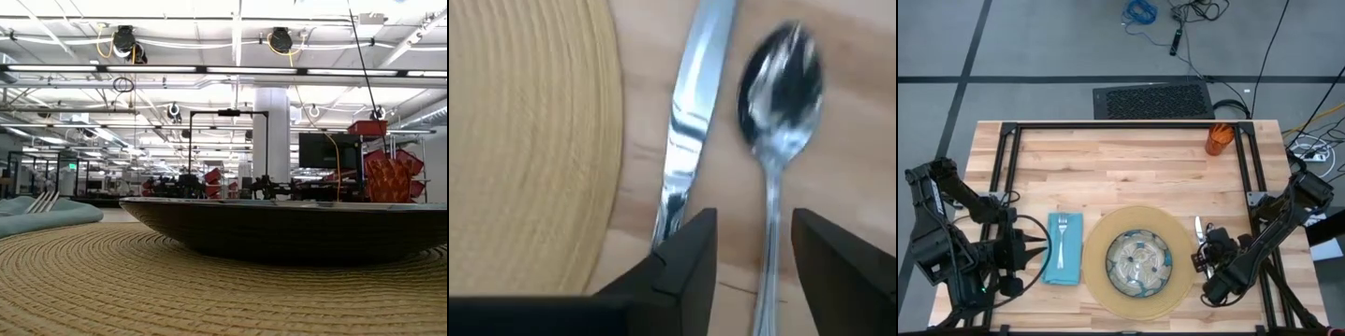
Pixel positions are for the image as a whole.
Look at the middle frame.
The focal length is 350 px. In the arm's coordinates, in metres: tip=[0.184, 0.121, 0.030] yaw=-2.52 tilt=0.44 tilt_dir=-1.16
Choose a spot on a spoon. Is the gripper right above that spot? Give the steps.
Spoon: at (781, 73)
Where the gripper would land: (736, 211)
Error right in the image ≈ 0.019 m
Error up in the image ≈ 0.059 m
Image right, in the arm's axes = (cos(yaw), sin(yaw)) = (cos(-2.52), sin(-2.52)) = (-0.813, -0.582)
Image up, in the arm's axes = (-sin(yaw), cos(yaw)) = (0.582, -0.813)
Move = error right * image right + error up * image up = 0.019 * (-0.813, -0.582) + 0.059 * (0.582, -0.813) = (0.019, -0.059) m
New position = tip + move = (0.184, 0.121) + (0.019, -0.059) = (0.203, 0.062) m
Length of the move = sqrt(0.019^2 + (-0.059)^2) = 0.062 m
Lined up (within 0.02 m)? 0.062 >= 0.02, so no
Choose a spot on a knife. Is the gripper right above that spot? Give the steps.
Knife: at (694, 116)
Where the gripper would land: (736, 211)
Error right in the image ≈ -0.019 m
Error up in the image ≈ 0.041 m
Image right, in the arm's axes = (cos(yaw), sin(yaw)) = (cos(-2.52), sin(-2.52)) = (-0.813, -0.582)
Image up, in the arm's axes = (-sin(yaw), cos(yaw)) = (0.582, -0.813)
Move = error right * image right + error up * image up = -0.019 * (-0.813, -0.582) + 0.041 * (0.582, -0.813) = (0.039, -0.022) m
New position = tip + move = (0.184, 0.121) + (0.039, -0.022) = (0.223, 0.099) m
Length of the move = sqrt(0.039^2 + (-0.022)^2) = 0.045 m
Lined up (within 0.02 m)? 0.045 >= 0.02, so no
